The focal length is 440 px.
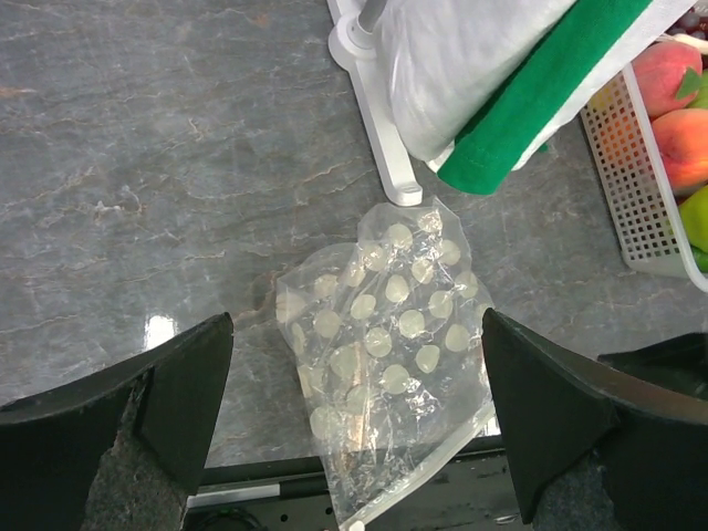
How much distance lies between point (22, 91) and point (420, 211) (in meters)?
0.372

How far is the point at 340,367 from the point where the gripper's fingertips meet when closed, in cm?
28.2

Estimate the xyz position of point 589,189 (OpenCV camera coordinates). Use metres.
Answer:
(0.295, -0.100, 0.555)

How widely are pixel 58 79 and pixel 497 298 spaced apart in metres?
0.479

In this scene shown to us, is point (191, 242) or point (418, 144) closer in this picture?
point (418, 144)

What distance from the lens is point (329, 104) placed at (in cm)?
45.7

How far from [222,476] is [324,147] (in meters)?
0.326

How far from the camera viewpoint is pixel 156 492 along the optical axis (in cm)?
9.6

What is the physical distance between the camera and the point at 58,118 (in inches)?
14.73

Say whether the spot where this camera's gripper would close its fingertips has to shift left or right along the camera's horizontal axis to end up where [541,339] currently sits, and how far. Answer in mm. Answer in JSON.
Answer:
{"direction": "right", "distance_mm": 51}

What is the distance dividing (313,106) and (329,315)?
0.217 m

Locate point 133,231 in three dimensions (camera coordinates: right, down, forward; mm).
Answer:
(-200, -31, 380)

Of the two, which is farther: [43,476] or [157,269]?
[157,269]

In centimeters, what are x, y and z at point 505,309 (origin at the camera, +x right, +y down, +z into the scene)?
(16.3, 4.7, 48.9)

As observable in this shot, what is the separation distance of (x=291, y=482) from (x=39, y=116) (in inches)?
15.39

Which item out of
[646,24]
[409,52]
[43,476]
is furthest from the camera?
[409,52]

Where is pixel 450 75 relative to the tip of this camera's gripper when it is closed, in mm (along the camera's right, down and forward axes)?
(41, -102, 39)

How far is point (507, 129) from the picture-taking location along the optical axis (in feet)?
0.587

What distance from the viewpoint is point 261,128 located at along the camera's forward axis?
43.0cm

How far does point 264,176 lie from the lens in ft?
1.392

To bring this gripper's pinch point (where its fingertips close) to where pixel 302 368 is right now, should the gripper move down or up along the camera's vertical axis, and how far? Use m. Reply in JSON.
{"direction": "down", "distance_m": 0.077}

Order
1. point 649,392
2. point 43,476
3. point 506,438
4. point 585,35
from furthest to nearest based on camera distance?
point 585,35 → point 506,438 → point 649,392 → point 43,476

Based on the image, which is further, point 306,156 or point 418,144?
point 306,156

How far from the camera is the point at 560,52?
0.158 meters

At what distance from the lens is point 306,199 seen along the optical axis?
17.11 inches

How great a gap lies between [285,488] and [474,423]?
202mm

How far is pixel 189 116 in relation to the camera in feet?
1.344
